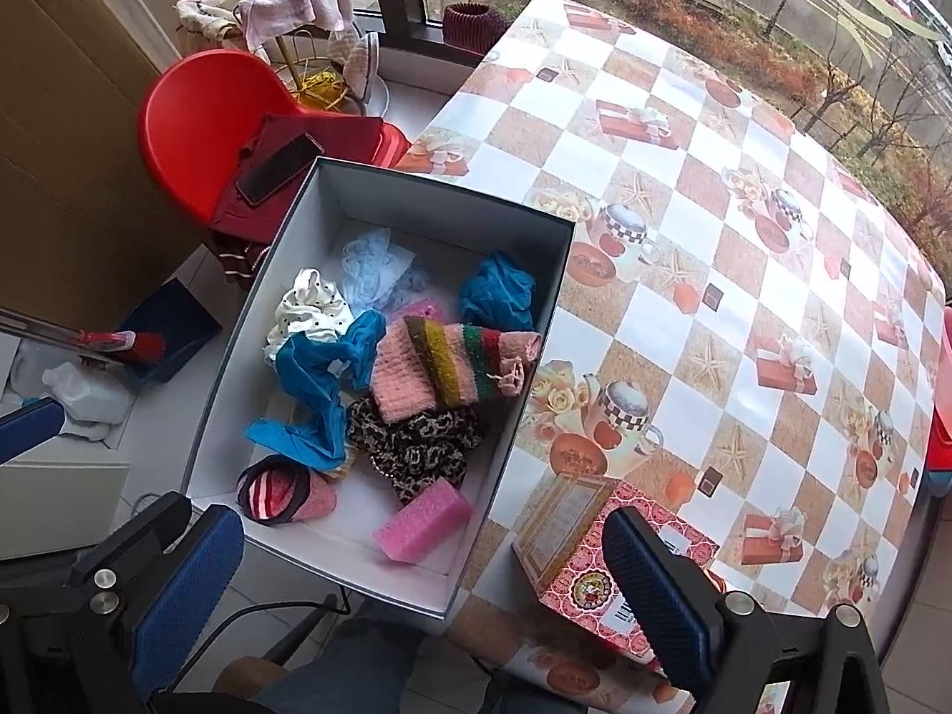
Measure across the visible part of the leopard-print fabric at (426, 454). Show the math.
Physical size ≈ 8.4 cm
Edge pixels: (355, 446), (466, 459)
Apparent size = √((466 − 355)² + (459 − 446)²) = 112 px
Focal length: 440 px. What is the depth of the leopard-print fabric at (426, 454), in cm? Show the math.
Distance = focal length × physical size / apparent size = 440 × 8.4 / 112 = 33.0 cm
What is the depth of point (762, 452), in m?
0.33
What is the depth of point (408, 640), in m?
0.57
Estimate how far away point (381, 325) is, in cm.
30.0
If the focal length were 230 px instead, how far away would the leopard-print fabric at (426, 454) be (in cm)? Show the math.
Distance = focal length × physical size / apparent size = 230 × 8.4 / 112 = 17.2 cm
